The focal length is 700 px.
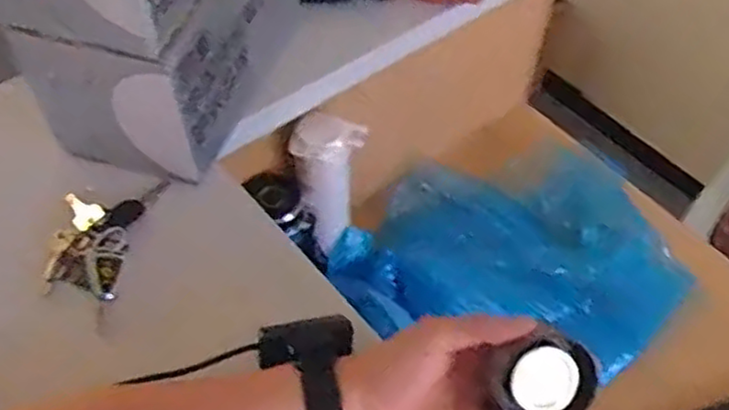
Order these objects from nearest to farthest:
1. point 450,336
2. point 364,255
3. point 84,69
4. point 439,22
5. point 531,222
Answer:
point 450,336 < point 84,69 < point 439,22 < point 364,255 < point 531,222

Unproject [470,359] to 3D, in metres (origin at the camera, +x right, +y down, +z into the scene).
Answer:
(0.072, 0.104, 0.475)

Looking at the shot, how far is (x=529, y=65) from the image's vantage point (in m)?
1.05

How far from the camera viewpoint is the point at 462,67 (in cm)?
100.6

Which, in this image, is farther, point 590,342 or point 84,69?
point 590,342

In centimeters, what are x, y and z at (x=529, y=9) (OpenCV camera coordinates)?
(23.0, -27.3, 98.6)

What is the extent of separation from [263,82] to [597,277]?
19.99 inches

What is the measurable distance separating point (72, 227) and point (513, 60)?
0.67m

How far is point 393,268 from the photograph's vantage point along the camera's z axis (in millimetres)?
905

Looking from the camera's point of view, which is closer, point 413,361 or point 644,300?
point 413,361

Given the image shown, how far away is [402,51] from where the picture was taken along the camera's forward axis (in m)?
0.81

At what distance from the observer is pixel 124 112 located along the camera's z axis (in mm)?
577

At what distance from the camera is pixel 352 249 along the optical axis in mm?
878

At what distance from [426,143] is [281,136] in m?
0.31

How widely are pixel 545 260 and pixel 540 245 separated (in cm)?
2.4

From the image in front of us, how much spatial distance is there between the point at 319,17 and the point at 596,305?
1.621ft

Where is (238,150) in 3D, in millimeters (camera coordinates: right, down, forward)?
(-132, -57, 736)

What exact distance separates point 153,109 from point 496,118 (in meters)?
0.61

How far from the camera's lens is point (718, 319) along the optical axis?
36.20 inches

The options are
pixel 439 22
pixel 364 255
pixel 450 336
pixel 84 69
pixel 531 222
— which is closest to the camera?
pixel 450 336

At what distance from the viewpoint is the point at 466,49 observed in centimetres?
99.6

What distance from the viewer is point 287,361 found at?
48.8 centimetres

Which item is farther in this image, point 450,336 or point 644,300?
point 644,300
